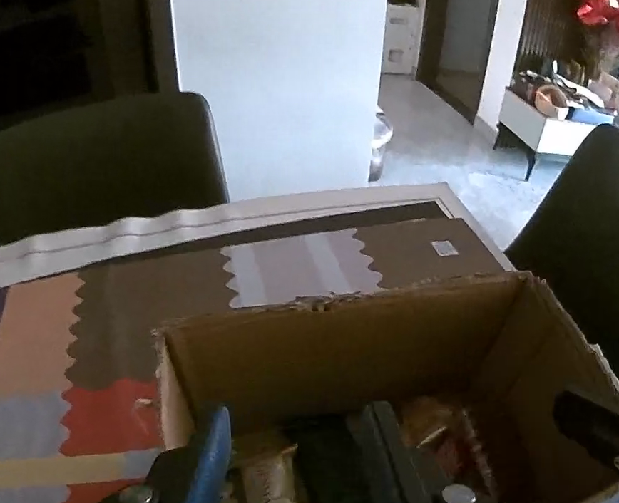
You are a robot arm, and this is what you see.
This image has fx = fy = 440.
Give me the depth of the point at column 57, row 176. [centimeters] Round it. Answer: 58
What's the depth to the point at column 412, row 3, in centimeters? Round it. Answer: 302
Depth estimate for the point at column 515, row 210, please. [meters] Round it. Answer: 1.95
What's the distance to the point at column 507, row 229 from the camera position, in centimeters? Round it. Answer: 182
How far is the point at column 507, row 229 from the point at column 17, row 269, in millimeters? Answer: 1849
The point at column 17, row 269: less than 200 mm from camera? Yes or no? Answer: No
